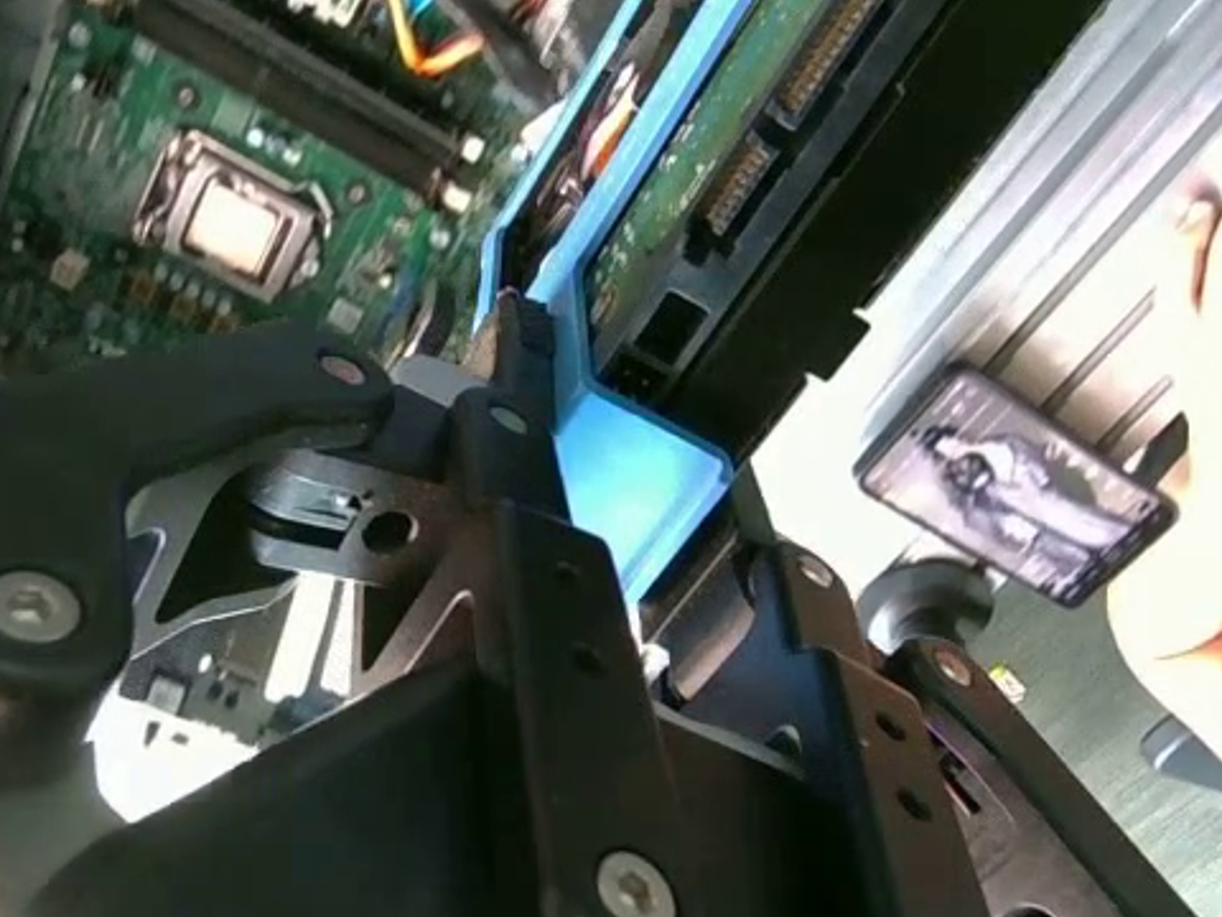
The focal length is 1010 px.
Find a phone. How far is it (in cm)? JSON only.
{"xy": [971, 462], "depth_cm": 48.8}
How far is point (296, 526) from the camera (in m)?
0.105
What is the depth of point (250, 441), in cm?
9.3
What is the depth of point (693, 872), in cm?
6.8
